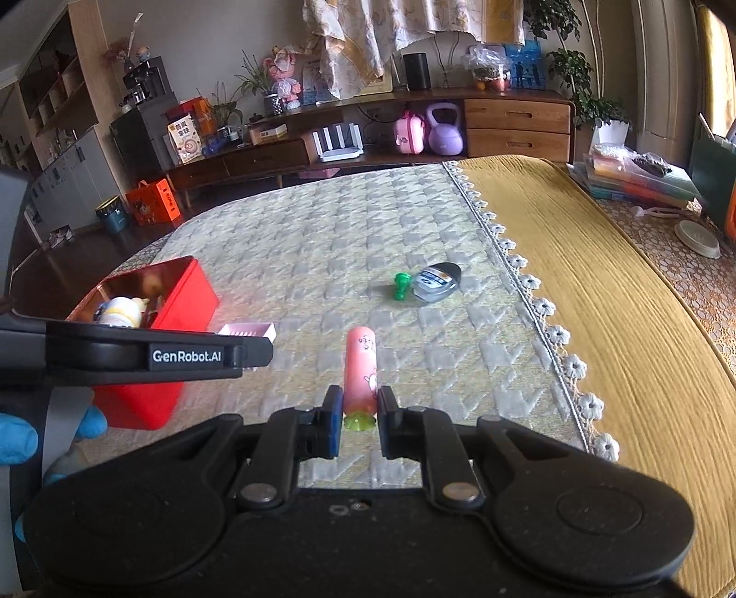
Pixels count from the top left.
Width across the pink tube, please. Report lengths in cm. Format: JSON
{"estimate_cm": 1.4}
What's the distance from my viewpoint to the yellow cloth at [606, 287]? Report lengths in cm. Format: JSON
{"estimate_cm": 27.5}
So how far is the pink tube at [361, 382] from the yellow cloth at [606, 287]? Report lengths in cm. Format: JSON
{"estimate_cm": 28.2}
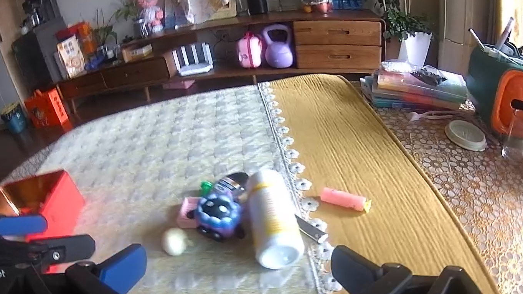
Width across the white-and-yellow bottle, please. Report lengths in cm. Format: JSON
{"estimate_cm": 4.4}
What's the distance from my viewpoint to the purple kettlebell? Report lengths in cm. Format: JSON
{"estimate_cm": 154.4}
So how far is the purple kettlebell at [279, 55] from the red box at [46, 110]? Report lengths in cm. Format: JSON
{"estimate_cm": 199.8}
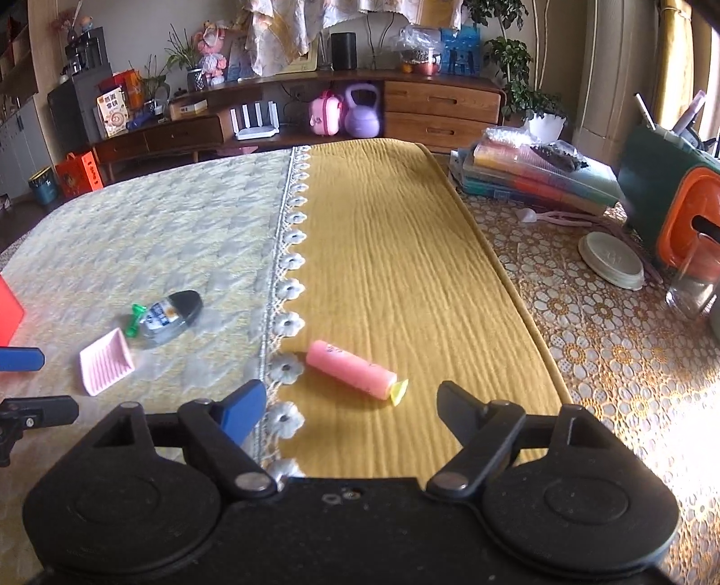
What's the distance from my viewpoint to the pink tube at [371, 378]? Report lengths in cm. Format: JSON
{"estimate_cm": 17.9}
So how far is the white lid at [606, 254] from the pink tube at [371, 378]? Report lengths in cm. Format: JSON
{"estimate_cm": 27.8}
